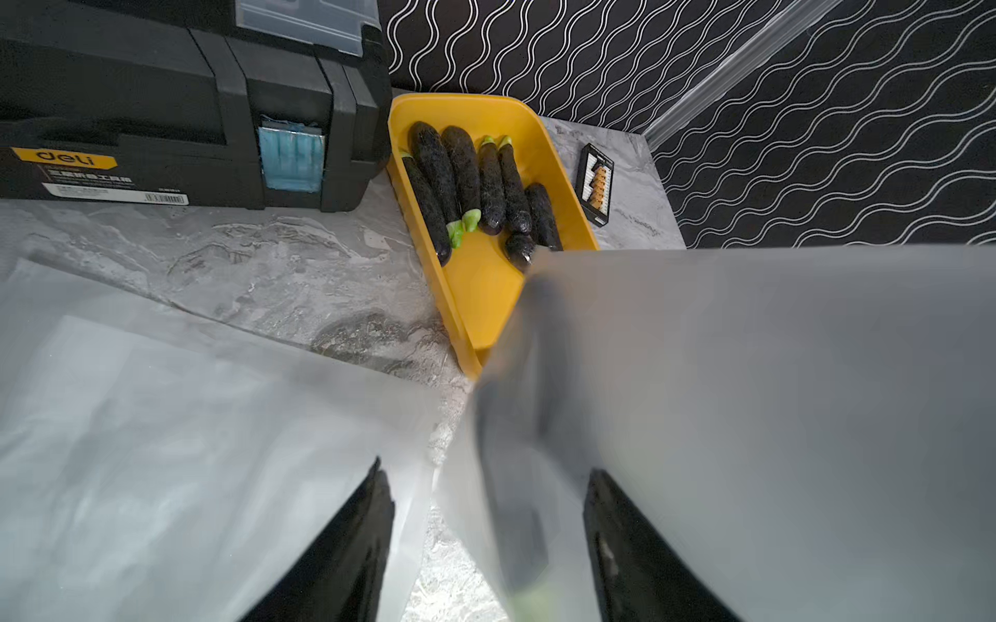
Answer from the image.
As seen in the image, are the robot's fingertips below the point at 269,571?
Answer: no
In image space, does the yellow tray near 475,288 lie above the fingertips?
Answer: yes
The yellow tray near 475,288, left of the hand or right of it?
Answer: left
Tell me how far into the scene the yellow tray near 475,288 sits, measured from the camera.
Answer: ~45.4 centimetres
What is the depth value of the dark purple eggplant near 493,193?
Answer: ~46.4 centimetres
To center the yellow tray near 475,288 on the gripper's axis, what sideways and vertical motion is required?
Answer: left 1.9 centimetres, down 11.0 centimetres
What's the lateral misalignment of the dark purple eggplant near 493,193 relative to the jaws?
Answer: right 0.4 centimetres
